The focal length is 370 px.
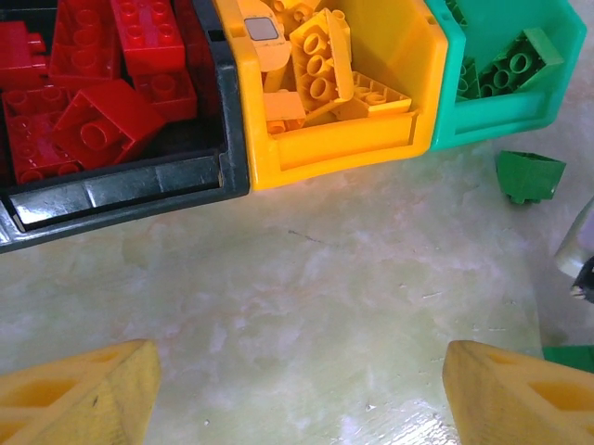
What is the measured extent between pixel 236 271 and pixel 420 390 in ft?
0.416

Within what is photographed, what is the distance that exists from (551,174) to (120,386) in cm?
29.7

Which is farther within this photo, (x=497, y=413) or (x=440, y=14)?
(x=440, y=14)

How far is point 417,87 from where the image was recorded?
22.0cm

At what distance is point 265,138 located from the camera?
0.183 meters

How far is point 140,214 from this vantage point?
0.178 metres

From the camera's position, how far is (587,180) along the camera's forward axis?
306mm

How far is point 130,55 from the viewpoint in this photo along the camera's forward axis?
7.57 inches

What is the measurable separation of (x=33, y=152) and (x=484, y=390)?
211mm

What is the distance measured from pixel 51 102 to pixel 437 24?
0.215 m

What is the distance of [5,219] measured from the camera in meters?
0.152

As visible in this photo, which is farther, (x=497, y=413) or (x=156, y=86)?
(x=156, y=86)

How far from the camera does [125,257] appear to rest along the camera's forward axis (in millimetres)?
197

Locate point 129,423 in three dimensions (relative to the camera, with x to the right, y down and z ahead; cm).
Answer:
(-3.7, 4.4, 7.9)

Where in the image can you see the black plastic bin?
[121,185]

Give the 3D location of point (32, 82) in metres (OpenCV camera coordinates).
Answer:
(-0.141, -0.075, 0.193)

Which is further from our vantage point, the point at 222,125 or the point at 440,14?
the point at 440,14

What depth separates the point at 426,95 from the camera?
0.707ft
